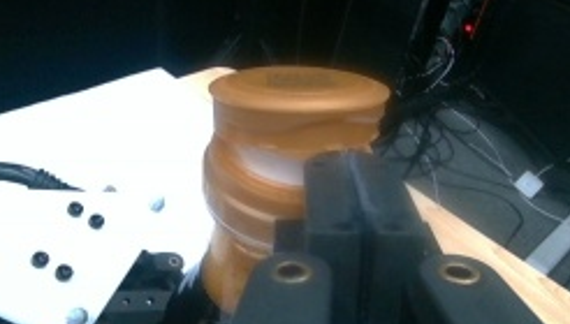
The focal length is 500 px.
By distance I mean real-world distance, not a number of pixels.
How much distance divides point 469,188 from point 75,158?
1380mm

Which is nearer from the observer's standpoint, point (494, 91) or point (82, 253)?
point (82, 253)

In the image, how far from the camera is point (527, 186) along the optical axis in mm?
1601

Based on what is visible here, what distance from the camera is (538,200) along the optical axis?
5.196ft

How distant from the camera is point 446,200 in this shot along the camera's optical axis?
151.5 centimetres

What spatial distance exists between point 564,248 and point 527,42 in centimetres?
70.9

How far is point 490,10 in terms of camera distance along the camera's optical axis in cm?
178.2

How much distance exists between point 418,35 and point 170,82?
51.88 inches

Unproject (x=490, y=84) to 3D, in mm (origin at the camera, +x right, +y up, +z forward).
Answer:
(770, 290, 1857)

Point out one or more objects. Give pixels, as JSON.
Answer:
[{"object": "orange cap", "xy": [297, 149]}]

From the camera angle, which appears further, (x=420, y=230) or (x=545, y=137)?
(x=545, y=137)

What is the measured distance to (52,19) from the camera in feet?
3.348

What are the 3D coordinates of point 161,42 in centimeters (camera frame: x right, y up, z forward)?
(-30.2, 29.1, 124.2)

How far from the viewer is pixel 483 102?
1910mm

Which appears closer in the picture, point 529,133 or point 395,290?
point 395,290

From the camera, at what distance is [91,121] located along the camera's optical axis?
1.602 ft

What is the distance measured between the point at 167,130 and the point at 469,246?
306 millimetres

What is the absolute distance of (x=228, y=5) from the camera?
4.374 ft
